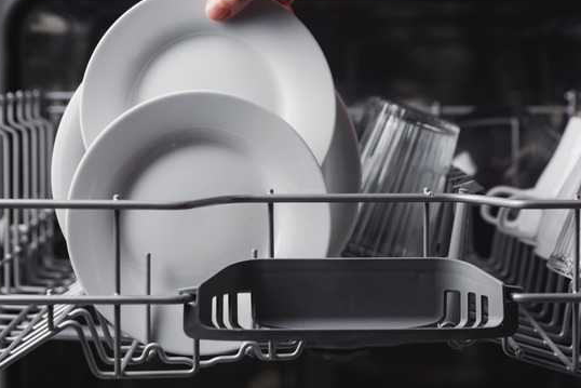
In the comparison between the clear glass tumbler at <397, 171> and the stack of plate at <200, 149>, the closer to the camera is the stack of plate.
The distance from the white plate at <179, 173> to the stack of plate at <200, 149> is 0.022 metres.
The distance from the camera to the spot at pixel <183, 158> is 0.865 metres.
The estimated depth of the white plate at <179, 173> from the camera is 0.861 metres.
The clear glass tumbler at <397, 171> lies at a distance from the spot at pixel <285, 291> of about 0.331 metres.
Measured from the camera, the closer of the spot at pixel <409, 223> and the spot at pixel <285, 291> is the spot at pixel <285, 291>.
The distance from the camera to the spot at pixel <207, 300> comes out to 0.759 metres.
